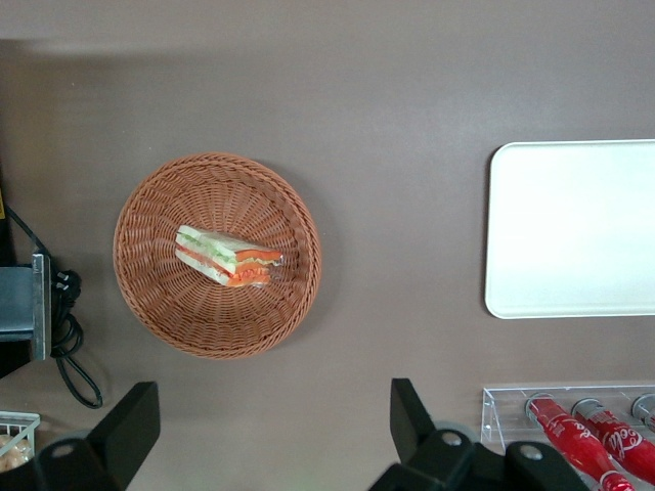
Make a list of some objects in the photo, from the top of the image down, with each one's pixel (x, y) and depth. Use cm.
- white tray: [571, 225], 59.9 cm
- wrapped sandwich: [226, 259], 52.5 cm
- brown wicker basket: [198, 316], 60.6 cm
- clear plastic bin: [505, 419], 64.5 cm
- red Coca-Cola bottle: [574, 441], 53.9 cm
- red Coca-Cola bottle: [627, 446], 54.3 cm

